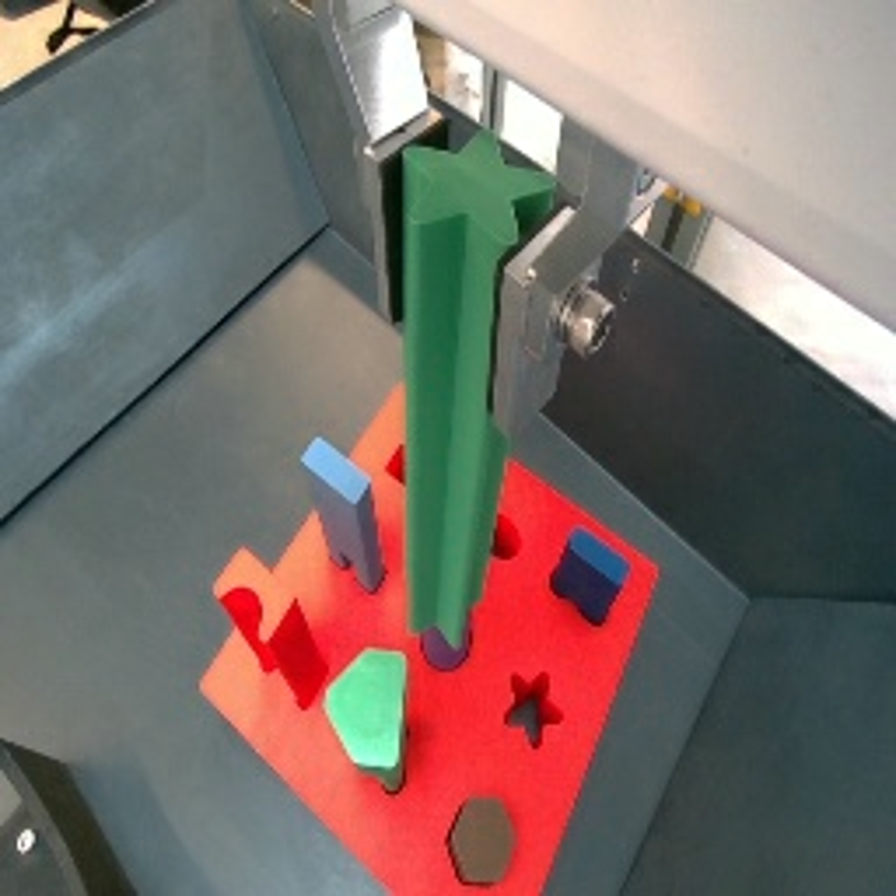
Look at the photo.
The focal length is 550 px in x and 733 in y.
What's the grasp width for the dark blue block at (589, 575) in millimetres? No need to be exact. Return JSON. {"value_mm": 40}
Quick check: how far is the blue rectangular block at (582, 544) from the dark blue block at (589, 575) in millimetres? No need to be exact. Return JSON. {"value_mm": 17}
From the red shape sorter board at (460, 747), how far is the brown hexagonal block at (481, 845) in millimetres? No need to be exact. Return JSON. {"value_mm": 68}
